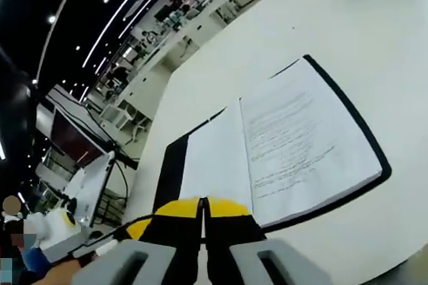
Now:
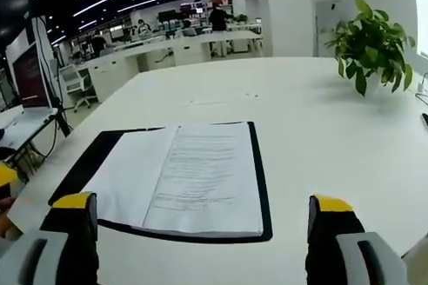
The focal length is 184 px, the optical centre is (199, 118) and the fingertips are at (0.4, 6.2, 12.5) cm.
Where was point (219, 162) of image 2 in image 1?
[301, 114]
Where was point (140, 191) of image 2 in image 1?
[236, 187]
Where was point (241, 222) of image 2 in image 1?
[357, 171]
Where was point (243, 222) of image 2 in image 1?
[358, 170]
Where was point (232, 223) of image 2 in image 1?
[350, 175]
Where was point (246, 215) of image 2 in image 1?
[359, 159]
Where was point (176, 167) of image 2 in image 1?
[260, 142]
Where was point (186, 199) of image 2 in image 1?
[288, 172]
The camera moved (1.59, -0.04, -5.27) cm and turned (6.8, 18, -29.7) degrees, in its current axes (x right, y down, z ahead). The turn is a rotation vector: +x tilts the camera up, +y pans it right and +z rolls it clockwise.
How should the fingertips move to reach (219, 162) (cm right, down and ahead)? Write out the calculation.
In image 1: (301, 114)
Lens distortion: too large to triangulate
Depth ≈ 35.7 cm
Right of the camera ≈ 4.0 cm
Down from the camera ≈ 8.8 cm
Offset = (right, down, depth) − fingertips = (4.0, 8.8, 35.7) − (0.4, 6.2, 12.5) = (3.6, 2.6, 23.2) cm
Between the fingers? no
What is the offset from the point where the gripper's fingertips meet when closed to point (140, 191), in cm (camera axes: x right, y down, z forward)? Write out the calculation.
In image 1: (236, 187)
Lens distortion: too large to triangulate
Depth ≈ 32.0 cm
Right of the camera ≈ -11.3 cm
Down from the camera ≈ 14.0 cm
Offset = (right, down, depth) − fingertips = (-11.3, 14.0, 32.0) − (0.4, 6.2, 12.5) = (-11.7, 7.8, 19.5) cm
Between the fingers? no
